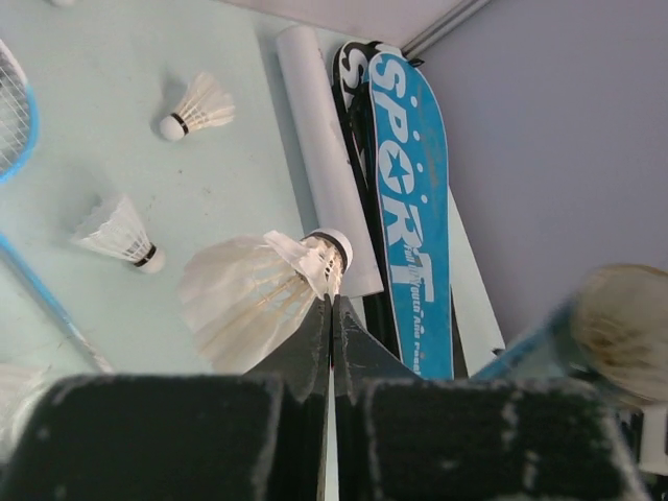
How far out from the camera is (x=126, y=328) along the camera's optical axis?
0.381 meters

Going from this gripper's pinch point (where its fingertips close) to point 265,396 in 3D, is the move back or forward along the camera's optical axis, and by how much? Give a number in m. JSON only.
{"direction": "back", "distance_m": 0.115}

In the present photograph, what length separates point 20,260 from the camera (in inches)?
13.28

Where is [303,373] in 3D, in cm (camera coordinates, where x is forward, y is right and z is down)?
(7.8, -0.7, 2.3)

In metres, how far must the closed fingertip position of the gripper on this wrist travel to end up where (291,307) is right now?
0.022

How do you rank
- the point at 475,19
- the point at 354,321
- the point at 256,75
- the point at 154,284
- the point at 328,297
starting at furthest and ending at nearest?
the point at 475,19 → the point at 256,75 → the point at 154,284 → the point at 328,297 → the point at 354,321

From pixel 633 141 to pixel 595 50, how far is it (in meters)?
0.170

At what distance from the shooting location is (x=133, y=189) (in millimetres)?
418

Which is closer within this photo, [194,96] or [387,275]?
[194,96]

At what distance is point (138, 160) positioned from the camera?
0.429 meters

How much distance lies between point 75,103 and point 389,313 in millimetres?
453

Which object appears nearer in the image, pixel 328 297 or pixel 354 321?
pixel 354 321

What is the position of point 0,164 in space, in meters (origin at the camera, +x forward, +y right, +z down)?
(0.343, -0.287, -0.076)

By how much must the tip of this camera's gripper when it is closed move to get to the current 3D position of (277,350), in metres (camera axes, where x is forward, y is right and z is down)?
(-0.057, -0.012, 0.004)

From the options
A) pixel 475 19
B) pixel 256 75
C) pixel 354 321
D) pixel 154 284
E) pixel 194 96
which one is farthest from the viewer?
pixel 475 19

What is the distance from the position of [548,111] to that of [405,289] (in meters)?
0.462

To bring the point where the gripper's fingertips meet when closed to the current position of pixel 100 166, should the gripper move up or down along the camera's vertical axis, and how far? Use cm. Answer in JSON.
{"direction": "up", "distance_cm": 10.4}

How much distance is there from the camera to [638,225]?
0.706m

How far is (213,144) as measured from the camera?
19.58 inches

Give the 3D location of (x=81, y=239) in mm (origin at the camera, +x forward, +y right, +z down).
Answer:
(340, -215, -12)

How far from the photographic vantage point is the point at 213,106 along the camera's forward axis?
0.458 metres

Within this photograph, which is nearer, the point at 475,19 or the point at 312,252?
the point at 312,252

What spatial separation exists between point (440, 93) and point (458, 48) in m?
0.094

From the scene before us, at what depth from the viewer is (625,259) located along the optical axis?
0.728 meters

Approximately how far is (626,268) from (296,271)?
16.4 cm

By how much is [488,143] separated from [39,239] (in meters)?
0.797

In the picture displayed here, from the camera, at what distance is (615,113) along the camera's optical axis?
696 millimetres
